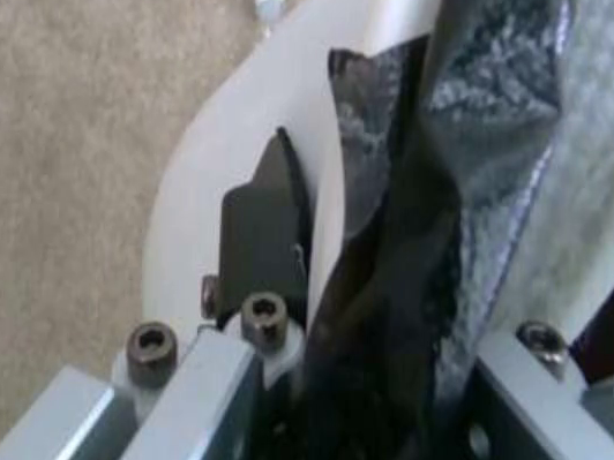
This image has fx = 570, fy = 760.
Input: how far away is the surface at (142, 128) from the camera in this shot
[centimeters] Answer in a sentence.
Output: Relative to the camera, the surface at (142, 128) sits at a depth of 51.5 centimeters.
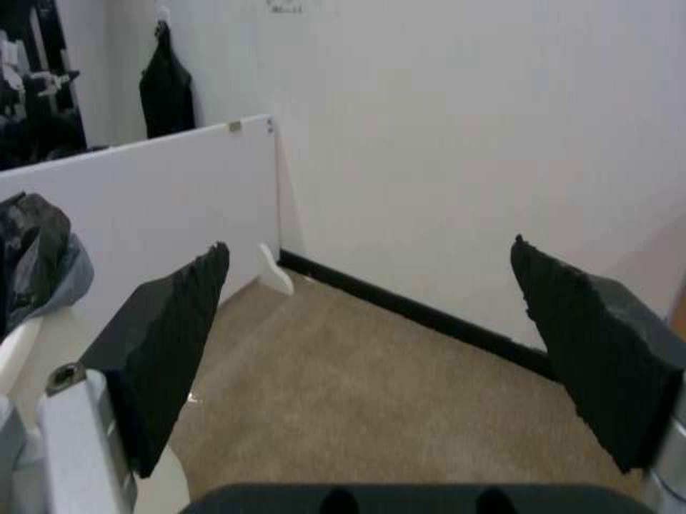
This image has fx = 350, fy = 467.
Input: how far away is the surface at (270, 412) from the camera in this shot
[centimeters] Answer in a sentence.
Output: Relative to the camera, the surface at (270, 412) sits at a depth of 81.7 centimeters.
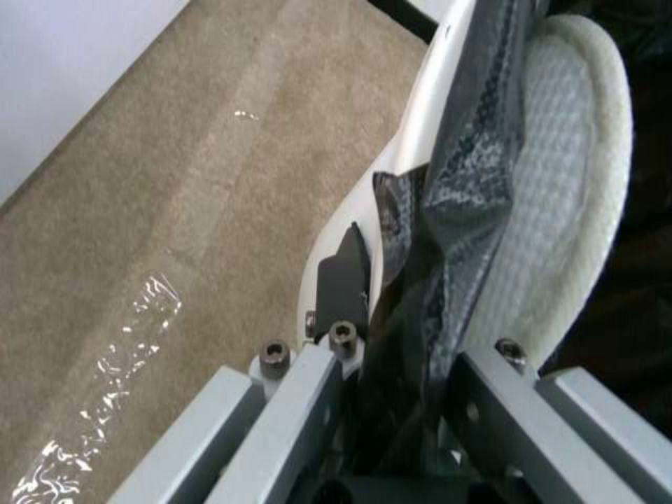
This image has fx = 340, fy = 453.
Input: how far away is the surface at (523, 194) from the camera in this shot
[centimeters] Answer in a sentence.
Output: Relative to the camera, the surface at (523, 194) sits at a depth of 10.9 centimeters.
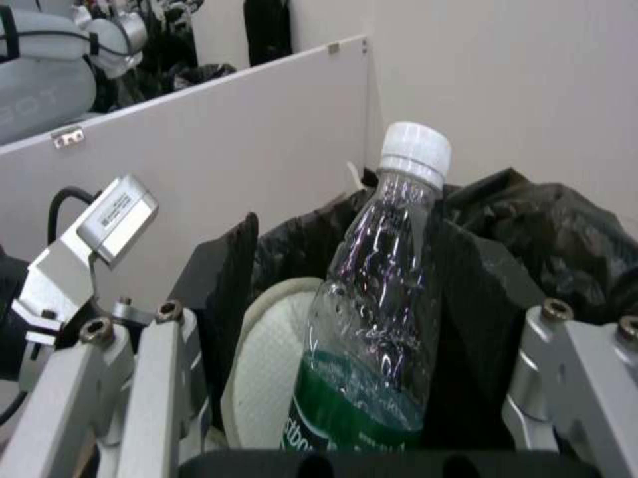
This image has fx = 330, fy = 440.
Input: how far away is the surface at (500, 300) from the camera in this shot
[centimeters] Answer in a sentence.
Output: Relative to the camera, the surface at (500, 300) sits at a depth of 9.2 centimeters.
